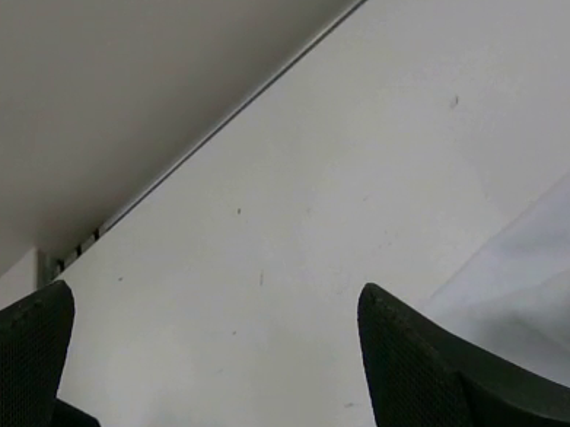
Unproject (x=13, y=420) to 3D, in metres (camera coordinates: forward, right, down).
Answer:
(0.105, -0.052, 0.040)

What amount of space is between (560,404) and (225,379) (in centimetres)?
31.5

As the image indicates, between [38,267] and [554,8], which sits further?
[38,267]

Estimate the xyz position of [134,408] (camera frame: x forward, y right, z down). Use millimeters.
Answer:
(409, -110, 143)

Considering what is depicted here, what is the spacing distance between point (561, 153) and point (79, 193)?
46.0cm

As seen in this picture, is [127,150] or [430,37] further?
[127,150]

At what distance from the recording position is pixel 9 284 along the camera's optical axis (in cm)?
61.8

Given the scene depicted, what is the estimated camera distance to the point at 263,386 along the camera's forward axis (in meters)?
0.35

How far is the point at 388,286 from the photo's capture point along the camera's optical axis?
12.95 inches

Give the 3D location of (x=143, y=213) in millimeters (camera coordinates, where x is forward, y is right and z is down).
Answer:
(528, -133, 0)

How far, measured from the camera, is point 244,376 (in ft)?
1.19

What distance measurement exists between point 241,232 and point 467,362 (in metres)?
0.34

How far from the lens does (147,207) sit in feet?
1.73

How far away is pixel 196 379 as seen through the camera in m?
0.39

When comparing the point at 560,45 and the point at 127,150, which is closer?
the point at 560,45

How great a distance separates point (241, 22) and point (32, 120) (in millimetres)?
215

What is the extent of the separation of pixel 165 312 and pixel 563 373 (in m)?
0.28

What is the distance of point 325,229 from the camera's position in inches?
14.94

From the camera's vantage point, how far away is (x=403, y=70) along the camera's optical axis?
406 millimetres

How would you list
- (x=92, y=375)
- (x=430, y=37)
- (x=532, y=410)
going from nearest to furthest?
(x=532, y=410)
(x=430, y=37)
(x=92, y=375)

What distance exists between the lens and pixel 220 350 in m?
0.38

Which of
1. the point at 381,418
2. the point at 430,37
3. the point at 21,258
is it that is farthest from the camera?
the point at 21,258

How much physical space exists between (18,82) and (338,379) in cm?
38.3
